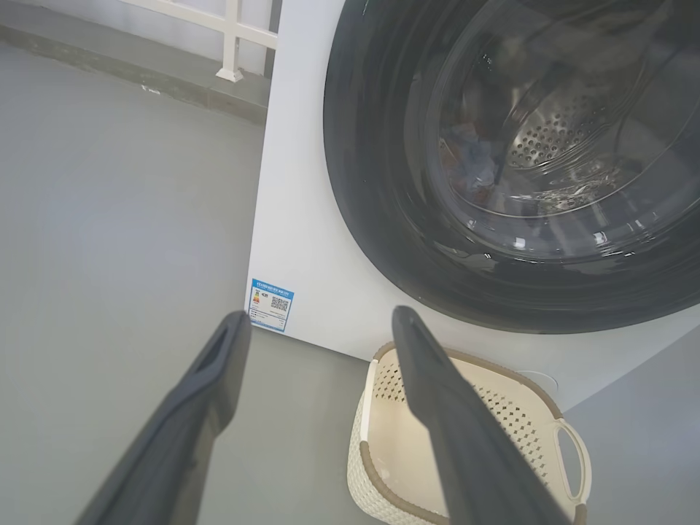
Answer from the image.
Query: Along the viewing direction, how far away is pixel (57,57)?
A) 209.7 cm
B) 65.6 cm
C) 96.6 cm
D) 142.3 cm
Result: C
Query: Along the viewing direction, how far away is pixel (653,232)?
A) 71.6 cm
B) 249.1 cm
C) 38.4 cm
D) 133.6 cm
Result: C
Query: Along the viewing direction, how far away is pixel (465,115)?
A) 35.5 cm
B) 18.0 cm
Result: A
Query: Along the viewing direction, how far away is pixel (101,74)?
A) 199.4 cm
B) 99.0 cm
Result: B
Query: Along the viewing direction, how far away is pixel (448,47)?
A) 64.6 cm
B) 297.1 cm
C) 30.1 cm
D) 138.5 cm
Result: C
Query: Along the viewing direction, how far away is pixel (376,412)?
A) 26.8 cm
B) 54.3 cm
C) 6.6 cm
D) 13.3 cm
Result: B
